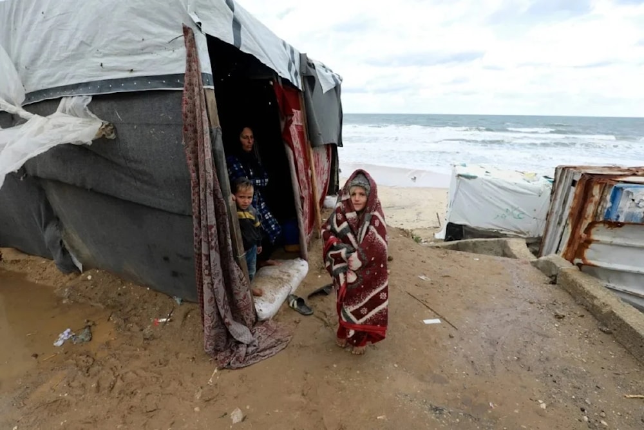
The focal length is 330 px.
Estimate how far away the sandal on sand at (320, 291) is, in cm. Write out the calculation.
Opposite edges: (307, 297), (333, 287)
True size ≈ 29.2 cm
Size in pixels = sqrt((333 - 307)^2 + (297 - 287)^2) = 28 px
Depth = focal length * true size / size in pixels = 330 * 29.2 / 28 = 344.1 cm
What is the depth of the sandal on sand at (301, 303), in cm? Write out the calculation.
Opposite edges: (287, 297), (313, 313)
True size ≈ 29.3 cm
Size in pixels = sqrt((313 - 287)^2 + (313 - 297)^2) = 31 px
Depth = focal length * true size / size in pixels = 330 * 29.3 / 31 = 311.9 cm
